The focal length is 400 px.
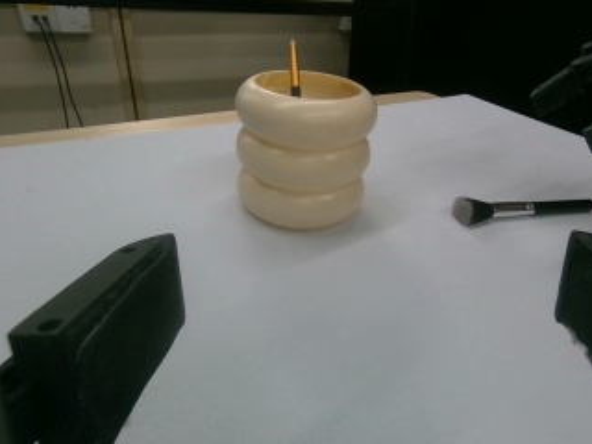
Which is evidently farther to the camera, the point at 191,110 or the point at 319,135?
the point at 191,110

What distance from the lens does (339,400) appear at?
0.190 metres

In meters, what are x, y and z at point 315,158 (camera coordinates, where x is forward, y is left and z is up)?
(0.272, -0.014, 0.043)

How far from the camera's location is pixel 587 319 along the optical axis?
3.07 inches

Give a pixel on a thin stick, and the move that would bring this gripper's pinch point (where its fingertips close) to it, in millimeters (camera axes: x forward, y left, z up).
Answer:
(295, 65), offset (203, 19, 130)

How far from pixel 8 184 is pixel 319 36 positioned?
170.3cm

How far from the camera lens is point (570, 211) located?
0.350m

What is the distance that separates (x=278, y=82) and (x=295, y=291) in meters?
0.169

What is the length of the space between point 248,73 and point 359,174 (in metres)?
1.531

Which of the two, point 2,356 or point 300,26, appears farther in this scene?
point 300,26

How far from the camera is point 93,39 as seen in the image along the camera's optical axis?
132.1cm

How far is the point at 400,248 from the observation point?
29.5 centimetres

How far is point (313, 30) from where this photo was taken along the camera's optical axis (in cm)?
177.3

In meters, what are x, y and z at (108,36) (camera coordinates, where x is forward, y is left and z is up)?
(1.341, 0.601, 0.600)

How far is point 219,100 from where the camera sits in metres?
1.679

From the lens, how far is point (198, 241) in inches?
11.43

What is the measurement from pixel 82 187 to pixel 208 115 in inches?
10.29

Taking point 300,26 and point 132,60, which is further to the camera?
point 300,26
